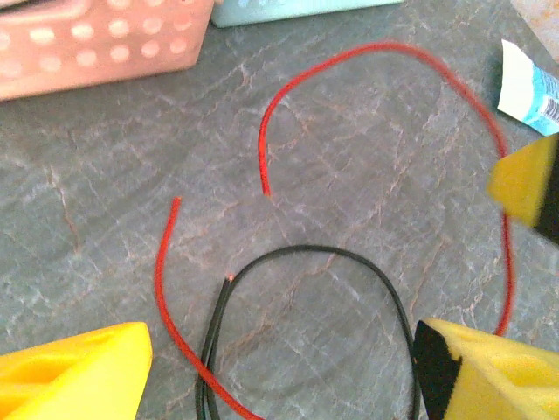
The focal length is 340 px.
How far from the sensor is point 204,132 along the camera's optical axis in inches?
7.42

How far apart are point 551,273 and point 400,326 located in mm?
145

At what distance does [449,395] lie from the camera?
0.243 feet

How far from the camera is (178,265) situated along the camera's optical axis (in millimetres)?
159

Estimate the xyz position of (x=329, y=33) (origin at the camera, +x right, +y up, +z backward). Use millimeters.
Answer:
(40, 132, -254)

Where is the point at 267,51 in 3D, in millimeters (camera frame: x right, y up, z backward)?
(-5, 105, -226)

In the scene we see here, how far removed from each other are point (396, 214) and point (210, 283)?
124mm

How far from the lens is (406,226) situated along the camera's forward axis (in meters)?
0.21

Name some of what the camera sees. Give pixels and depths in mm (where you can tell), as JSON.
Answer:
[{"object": "black cable", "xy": [307, 248]}, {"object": "red cable", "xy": [384, 48]}, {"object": "pink basket", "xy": [96, 44], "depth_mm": 148}]

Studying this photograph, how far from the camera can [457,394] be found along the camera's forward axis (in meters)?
0.07

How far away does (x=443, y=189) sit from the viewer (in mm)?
238

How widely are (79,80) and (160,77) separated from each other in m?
0.04

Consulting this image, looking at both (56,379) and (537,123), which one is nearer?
(56,379)

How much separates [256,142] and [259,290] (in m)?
0.08

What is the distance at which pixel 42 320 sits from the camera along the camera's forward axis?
13.4cm

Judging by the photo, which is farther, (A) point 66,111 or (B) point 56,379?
(A) point 66,111

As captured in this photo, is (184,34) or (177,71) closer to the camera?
(184,34)

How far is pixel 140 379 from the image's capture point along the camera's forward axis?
9.0cm
